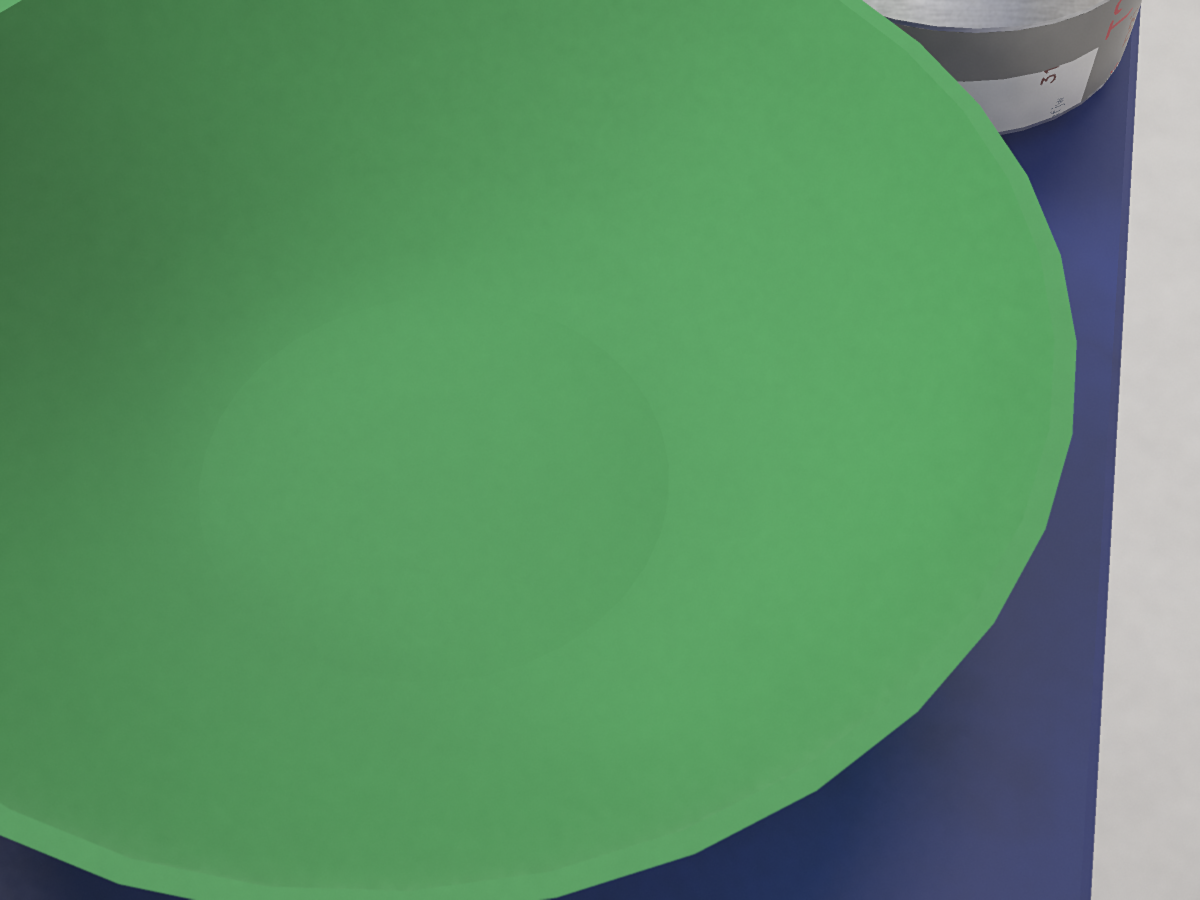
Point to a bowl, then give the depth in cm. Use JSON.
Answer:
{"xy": [493, 428], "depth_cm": 27.8}

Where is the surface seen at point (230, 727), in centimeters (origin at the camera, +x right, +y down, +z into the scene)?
(-5.3, 4.0, 24.0)

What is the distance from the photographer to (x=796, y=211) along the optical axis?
0.925ft

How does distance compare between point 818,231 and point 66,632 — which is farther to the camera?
point 818,231

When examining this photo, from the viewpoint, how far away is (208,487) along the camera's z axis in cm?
27.1

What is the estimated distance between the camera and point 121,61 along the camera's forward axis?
0.925 ft

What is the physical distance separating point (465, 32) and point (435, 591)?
0.103m

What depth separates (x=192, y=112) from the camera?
290 mm

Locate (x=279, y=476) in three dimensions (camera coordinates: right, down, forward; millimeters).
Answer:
(-52, 4, 272)

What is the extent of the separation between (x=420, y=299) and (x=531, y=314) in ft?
0.065

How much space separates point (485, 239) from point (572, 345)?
28 mm

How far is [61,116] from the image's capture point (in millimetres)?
277

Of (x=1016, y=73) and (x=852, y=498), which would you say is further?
(x=1016, y=73)

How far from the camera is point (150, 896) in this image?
23.5 cm

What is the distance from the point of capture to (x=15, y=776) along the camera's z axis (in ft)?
0.671

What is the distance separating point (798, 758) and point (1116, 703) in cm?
117.5

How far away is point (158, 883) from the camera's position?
0.182 metres

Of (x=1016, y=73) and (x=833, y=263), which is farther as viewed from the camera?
(x=1016, y=73)
